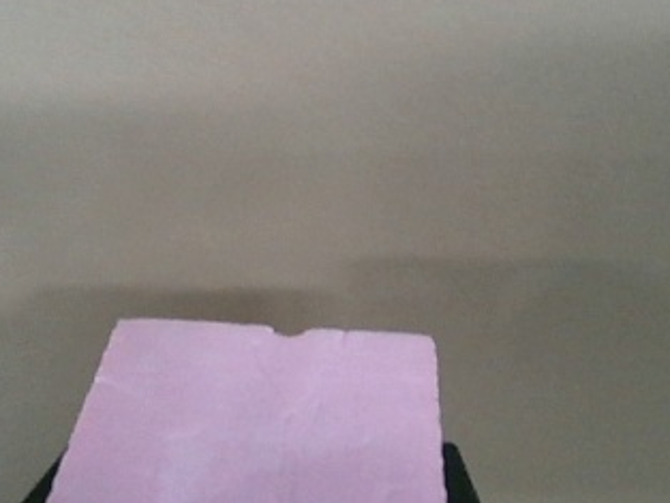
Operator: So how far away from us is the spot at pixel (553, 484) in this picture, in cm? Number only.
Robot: 26
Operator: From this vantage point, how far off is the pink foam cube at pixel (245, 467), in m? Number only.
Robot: 0.13
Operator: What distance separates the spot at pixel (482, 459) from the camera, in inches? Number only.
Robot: 10
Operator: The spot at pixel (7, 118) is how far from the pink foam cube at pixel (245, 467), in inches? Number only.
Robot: 5
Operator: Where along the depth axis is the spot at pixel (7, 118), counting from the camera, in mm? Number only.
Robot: 206
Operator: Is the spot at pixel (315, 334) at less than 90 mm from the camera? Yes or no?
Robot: No.
